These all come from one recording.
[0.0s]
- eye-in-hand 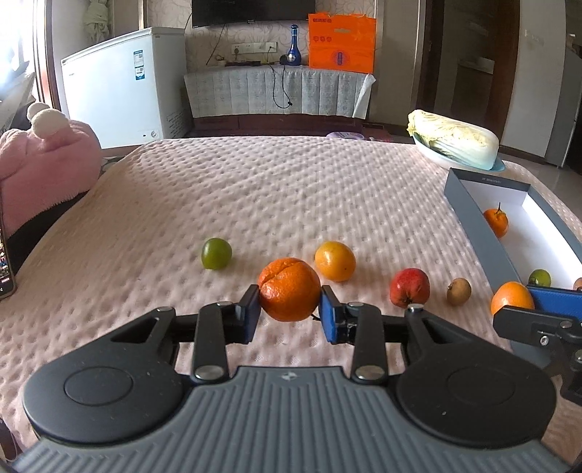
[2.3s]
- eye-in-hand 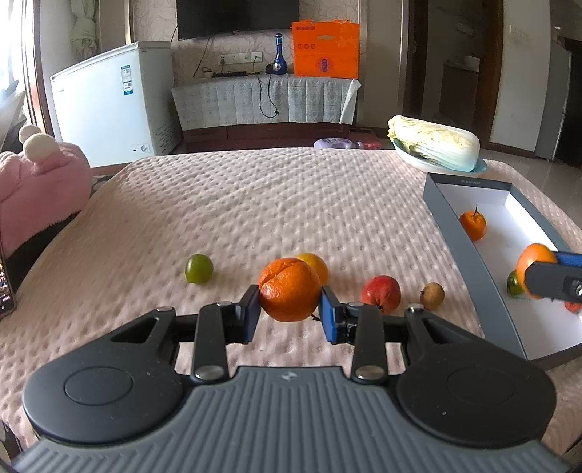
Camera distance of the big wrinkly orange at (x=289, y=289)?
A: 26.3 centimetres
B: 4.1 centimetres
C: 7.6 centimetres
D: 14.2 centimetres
D

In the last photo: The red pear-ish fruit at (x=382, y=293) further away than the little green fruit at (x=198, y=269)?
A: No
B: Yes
A

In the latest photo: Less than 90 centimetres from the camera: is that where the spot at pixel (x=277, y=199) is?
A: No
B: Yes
B

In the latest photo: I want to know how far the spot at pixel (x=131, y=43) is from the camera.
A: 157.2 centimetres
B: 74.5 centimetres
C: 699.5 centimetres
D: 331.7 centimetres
A

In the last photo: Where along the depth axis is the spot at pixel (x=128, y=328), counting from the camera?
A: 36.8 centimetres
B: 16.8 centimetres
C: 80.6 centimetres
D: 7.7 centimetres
D

